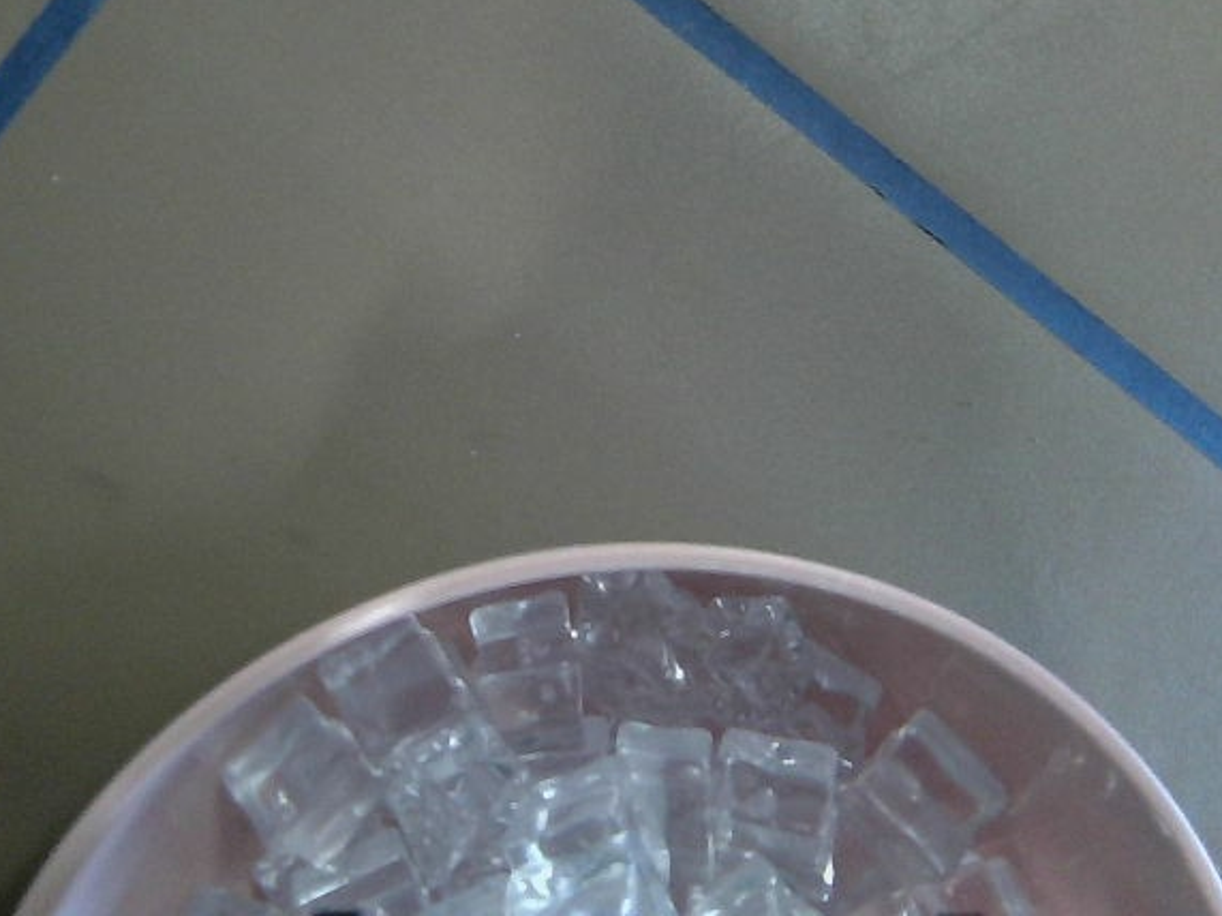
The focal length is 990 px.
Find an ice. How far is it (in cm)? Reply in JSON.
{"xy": [302, 782], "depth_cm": 19.1}
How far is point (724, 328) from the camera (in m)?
0.24
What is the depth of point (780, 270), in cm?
24.0
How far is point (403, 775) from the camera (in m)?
0.19
